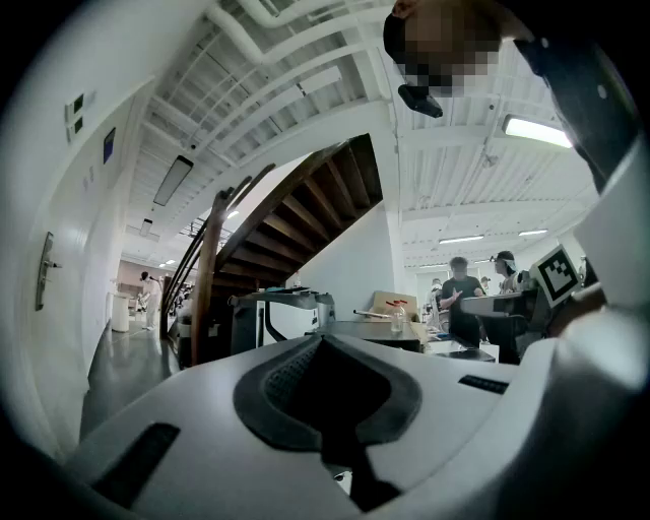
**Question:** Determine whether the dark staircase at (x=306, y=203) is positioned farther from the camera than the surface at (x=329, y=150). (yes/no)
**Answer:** Yes

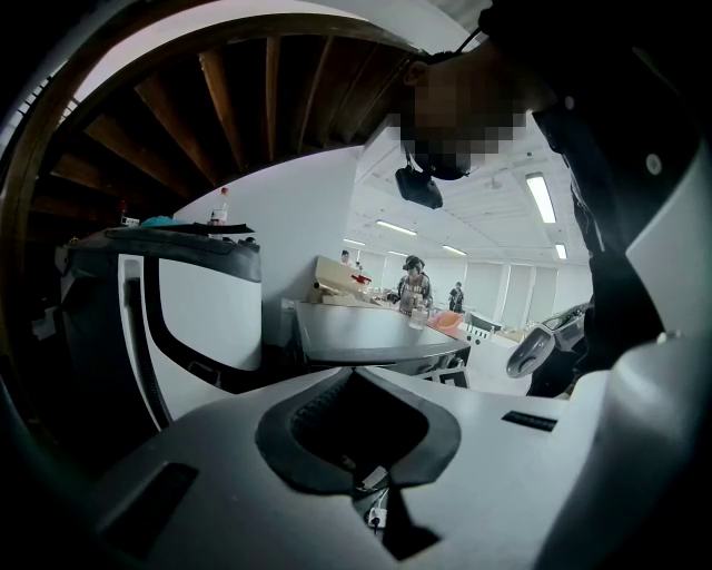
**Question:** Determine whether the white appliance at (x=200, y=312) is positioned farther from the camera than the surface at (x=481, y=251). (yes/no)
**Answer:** No

